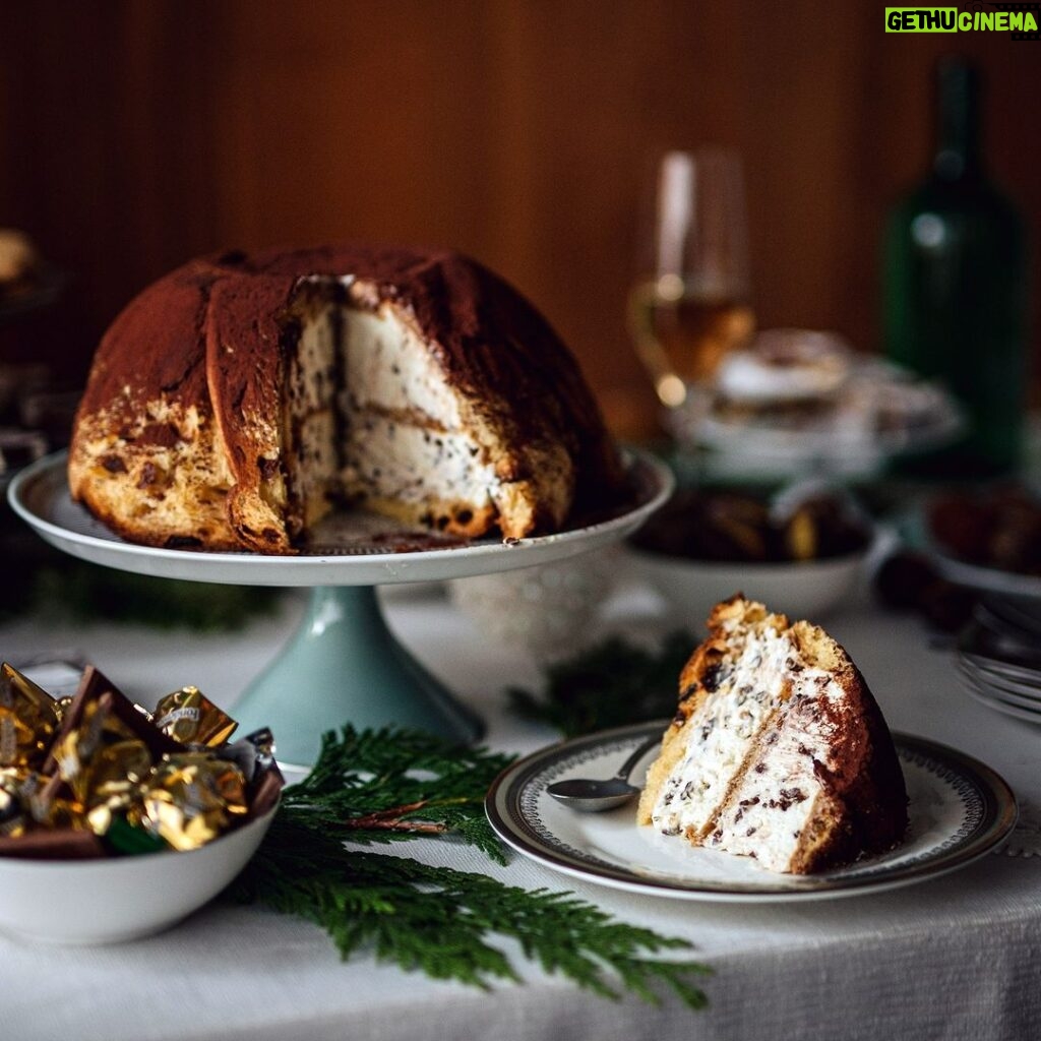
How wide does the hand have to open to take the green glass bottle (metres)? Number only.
0.1
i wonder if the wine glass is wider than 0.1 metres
No.
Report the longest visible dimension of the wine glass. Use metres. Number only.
0.2
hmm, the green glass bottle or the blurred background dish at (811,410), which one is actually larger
green glass bottle
